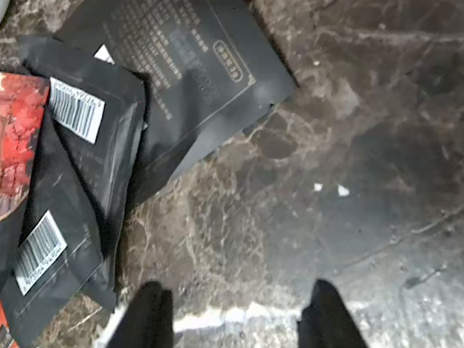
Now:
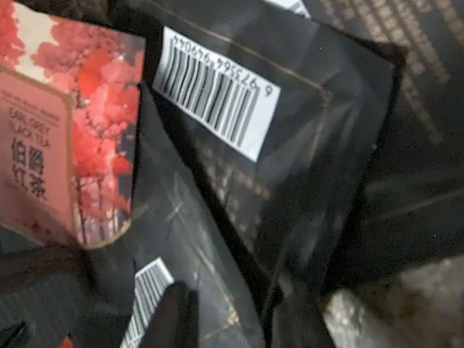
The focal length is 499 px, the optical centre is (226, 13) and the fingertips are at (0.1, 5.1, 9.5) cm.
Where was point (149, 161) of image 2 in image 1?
[44, 150]
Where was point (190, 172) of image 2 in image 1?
[66, 154]
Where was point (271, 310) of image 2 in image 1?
[105, 226]
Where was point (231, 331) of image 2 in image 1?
[86, 243]
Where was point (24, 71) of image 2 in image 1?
out of view
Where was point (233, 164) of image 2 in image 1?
[84, 147]
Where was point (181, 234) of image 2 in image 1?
[61, 192]
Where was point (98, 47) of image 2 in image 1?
[25, 86]
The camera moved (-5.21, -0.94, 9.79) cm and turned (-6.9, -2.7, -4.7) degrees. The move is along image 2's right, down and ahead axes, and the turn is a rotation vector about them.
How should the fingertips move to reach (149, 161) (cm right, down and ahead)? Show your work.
In image 1: (44, 150)
Lens distortion: small
With the camera's turn undone = (44, 150) rotated by (6.9, 2.7, 4.7) degrees = (66, 72)
Disparity in y = 72 − 161 = -89 px
Pixels from centre = 72 − 13 = 59 px
Depth = (focal length × move down − pixels from centre × move ahead) / disparity = (499 × (-0.94) − 59 × 9.79) / (-89) = (-469.06 − 577.61) / (-89) = -1046.67 / (-89) = 11.8 cm
Right of the camera ≈ -1.8 cm
Down from the camera ≈ 3.2 cm
Offset = (right, down, depth) − fingertips = (-1.8, 3.2, 11.8) − (0.1, 5.1, 9.5) = (-1.9, -1.9, 2.3) cm
Between the fingers? no
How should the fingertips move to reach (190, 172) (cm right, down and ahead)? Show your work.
In image 1: (66, 154)
Lens distortion: small
With the camera's turn undone = (66, 154) rotated by (6.9, 2.7, 4.7) degrees = (87, 78)
Disparity in x = 87 − 190 = -103 px
Pixels from centre = 87 − 226 = -139 px
Depth = (focal length × move right − pixels from centre × move ahead) / disparity = (499 × (-5.21) − (-139) × 9.79) / (-103) = (-2599.79 − (-1360.81)) / (-103) = -1238.98 / (-103) = 12.0 cm
Right of the camera ≈ -0.9 cm
Down from the camera ≈ 3.6 cm
Offset = (right, down, depth) − fingertips = (-0.9, 3.6, 12.0) − (0.1, 5.1, 9.5) = (-1.0, -1.5, 2.5) cm
Between the fingers? no
